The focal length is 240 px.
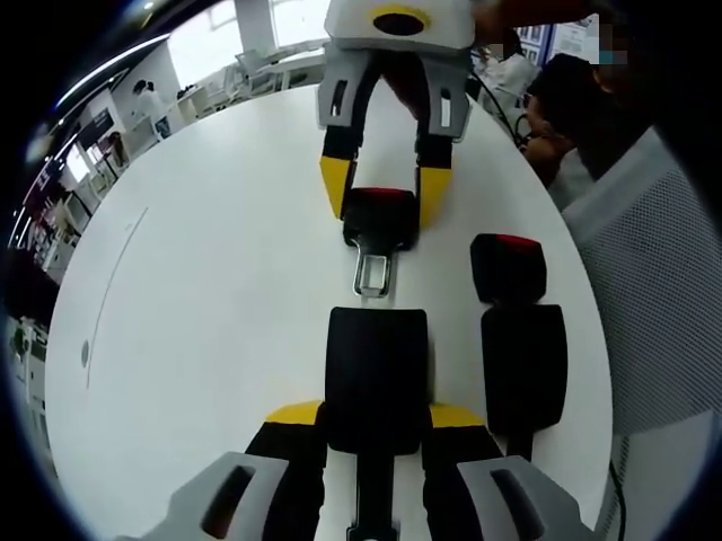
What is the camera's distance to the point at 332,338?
114mm

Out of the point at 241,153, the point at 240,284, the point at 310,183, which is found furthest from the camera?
the point at 241,153

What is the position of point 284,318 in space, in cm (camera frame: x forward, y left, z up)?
(15.4, 5.9, -2.1)

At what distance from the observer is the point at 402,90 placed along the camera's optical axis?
13.8 centimetres

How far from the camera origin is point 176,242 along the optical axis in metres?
0.193

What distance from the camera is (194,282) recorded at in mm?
169

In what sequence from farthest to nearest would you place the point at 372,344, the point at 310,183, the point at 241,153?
the point at 241,153, the point at 310,183, the point at 372,344

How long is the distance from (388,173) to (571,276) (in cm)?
20.4

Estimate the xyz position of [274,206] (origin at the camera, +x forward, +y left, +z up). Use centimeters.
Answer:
(20.3, 9.2, 7.5)

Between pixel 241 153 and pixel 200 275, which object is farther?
pixel 241 153

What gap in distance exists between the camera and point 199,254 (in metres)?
0.183

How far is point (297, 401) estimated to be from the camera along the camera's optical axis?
0.423 ft

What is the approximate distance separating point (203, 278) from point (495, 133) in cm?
42.6

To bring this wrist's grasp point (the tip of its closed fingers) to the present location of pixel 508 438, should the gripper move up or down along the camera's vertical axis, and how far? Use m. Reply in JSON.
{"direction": "down", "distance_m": 0.033}

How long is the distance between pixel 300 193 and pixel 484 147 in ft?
0.799

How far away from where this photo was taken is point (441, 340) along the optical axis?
14.4 centimetres

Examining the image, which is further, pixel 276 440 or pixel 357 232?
pixel 357 232

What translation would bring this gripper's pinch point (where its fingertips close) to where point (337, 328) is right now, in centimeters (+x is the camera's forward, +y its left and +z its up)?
(0.0, 2.0, 3.8)

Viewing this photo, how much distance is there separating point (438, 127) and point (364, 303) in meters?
0.129

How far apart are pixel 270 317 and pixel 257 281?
3.3 cm

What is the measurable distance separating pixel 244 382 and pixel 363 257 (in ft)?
0.387

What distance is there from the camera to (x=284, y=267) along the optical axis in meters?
0.172

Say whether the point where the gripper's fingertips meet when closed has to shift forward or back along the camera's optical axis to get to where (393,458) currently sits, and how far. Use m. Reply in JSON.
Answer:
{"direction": "back", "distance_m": 0.022}

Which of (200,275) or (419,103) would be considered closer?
(419,103)

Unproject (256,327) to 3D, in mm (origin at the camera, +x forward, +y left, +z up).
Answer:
(151, 80, -28)

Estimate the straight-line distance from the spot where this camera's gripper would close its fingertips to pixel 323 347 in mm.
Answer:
49

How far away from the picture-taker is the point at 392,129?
272 mm
